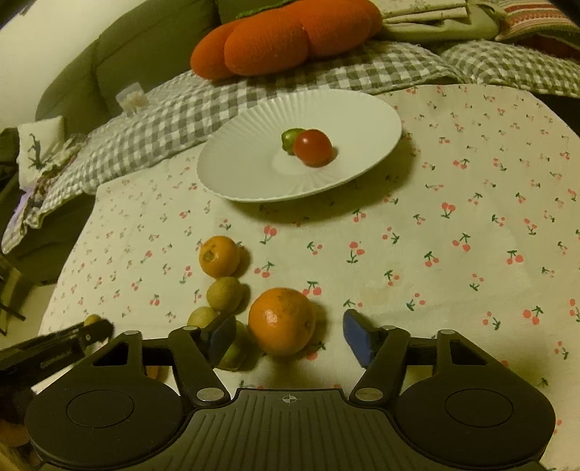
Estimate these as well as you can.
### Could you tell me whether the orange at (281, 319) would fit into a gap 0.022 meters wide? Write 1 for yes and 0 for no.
0

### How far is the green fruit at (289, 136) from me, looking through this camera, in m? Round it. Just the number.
0.27

